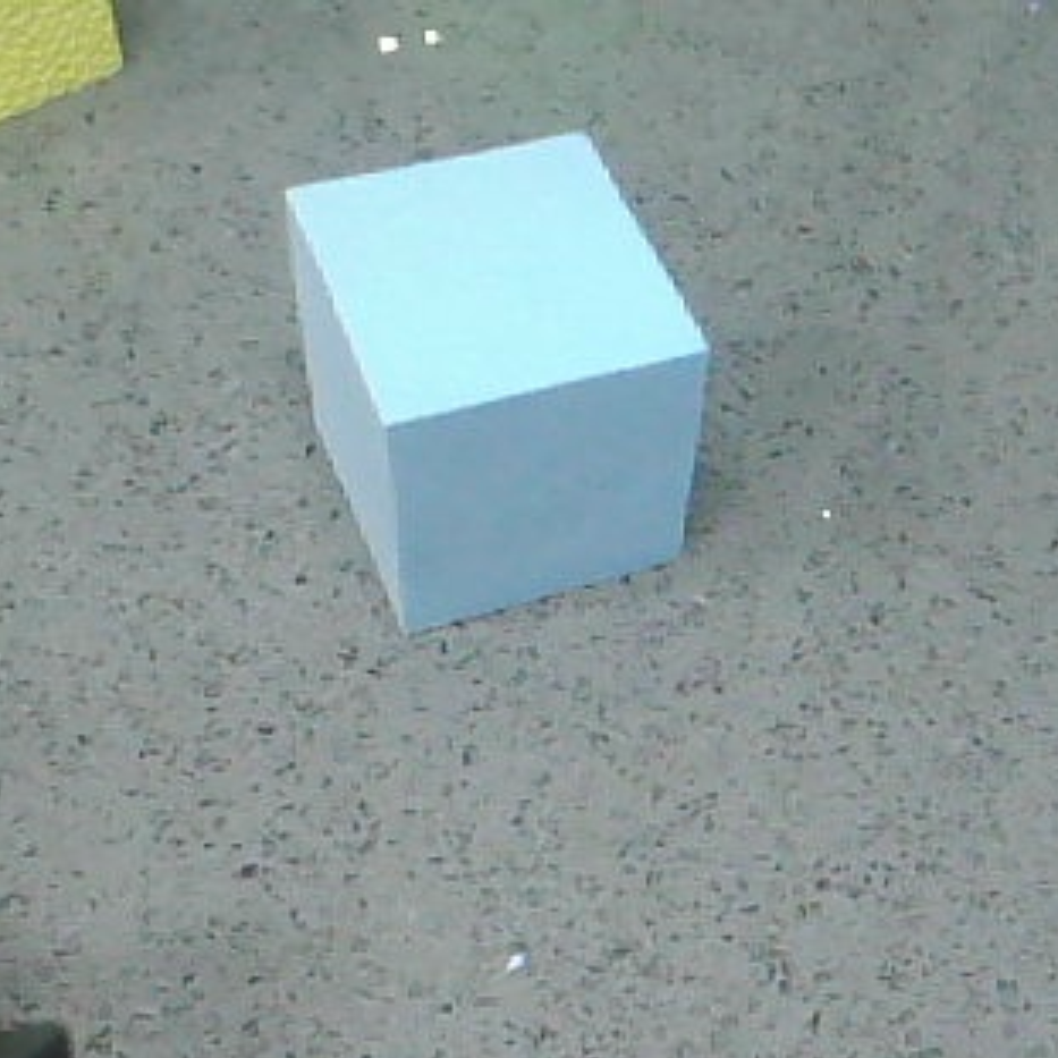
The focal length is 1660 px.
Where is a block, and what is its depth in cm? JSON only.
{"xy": [508, 355], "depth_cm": 28.7}
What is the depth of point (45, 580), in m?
0.33
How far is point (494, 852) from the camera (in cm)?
30.4
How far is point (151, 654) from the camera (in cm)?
32.0
